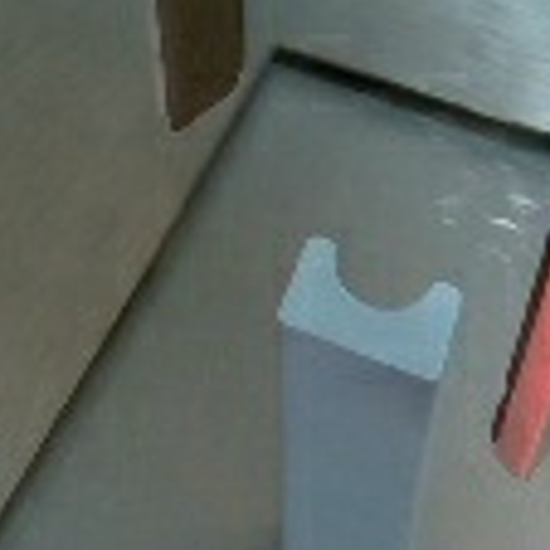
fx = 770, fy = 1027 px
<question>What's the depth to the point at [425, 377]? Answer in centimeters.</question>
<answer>16.6 cm from the camera.</answer>
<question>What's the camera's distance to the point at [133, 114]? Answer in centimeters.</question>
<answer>Approximately 32.5 cm.</answer>
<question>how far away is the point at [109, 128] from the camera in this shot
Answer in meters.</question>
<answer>0.314 m or so.</answer>
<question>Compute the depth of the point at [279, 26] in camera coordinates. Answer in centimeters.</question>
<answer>I'd say 39.3 cm.</answer>
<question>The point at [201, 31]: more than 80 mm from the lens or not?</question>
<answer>yes</answer>
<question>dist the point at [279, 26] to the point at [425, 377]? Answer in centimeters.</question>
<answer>Close to 25.4 cm.</answer>
